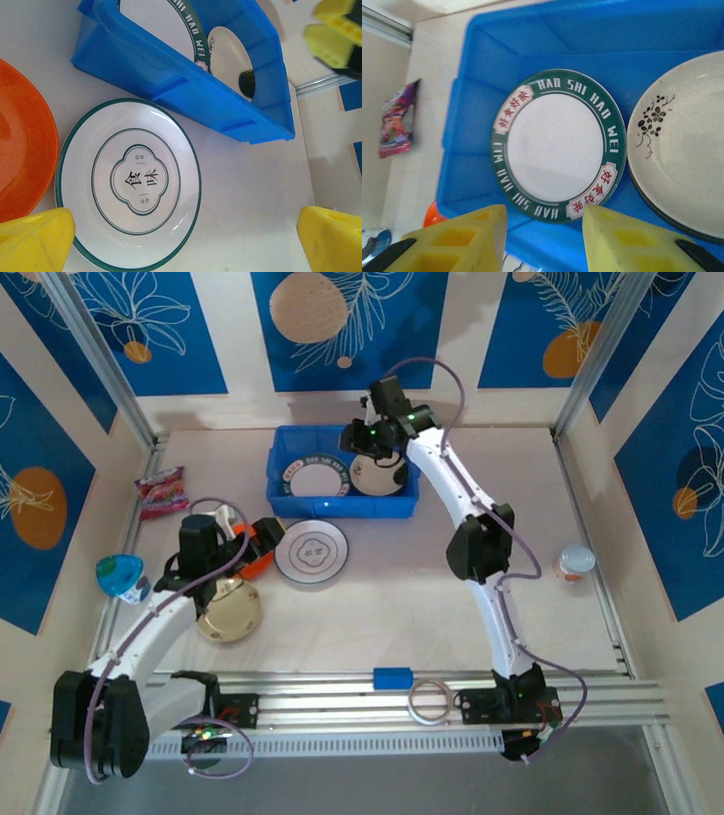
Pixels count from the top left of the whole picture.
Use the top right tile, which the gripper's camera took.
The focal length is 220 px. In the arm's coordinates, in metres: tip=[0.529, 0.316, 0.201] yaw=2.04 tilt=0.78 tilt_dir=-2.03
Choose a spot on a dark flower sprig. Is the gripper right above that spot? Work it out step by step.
Dark flower sprig: pixel (655, 115)
Where the gripper would land: (626, 185)
Offset right in the picture ~ 0.034 m
Offset up in the picture ~ 0.070 m
Picture right, in the arm's axes = (cos(yaw), sin(yaw)) = (cos(2.04), sin(2.04)) = (-0.452, 0.892)
Picture up, in the arm's axes = (-sin(yaw), cos(yaw)) = (-0.892, -0.452)
Move = offset right * picture right + offset up * picture up = 0.034 * (-0.452, 0.892) + 0.070 * (-0.892, -0.452) = (-0.078, -0.001) m
Target = tip + move = (0.529, 0.316) + (-0.078, -0.001) = (0.451, 0.315) m
Length of the move = sqrt((-0.078)**2 + (-0.001)**2) = 0.078 m
Lined up (within 0.02 m)? 0.078 >= 0.02, so no
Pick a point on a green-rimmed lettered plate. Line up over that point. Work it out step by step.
Green-rimmed lettered plate: pixel (556, 145)
Where the gripper would land: (626, 185)
Offset right in the picture ~ -0.074 m
Offset up in the picture ~ 0.045 m
Picture right, in the arm's axes = (cos(yaw), sin(yaw)) = (cos(2.04), sin(2.04)) = (-0.452, 0.892)
Picture up, in the arm's axes = (-sin(yaw), cos(yaw)) = (-0.892, -0.452)
Move = offset right * picture right + offset up * picture up = -0.074 * (-0.452, 0.892) + 0.045 * (-0.892, -0.452) = (-0.007, -0.086) m
Target = tip + move = (0.529, 0.316) + (-0.007, -0.086) = (0.522, 0.230) m
Length of the move = sqrt((-0.007)**2 + (-0.086)**2) = 0.086 m
Lined up already (within 0.02 m)? 0.086 >= 0.02, so no
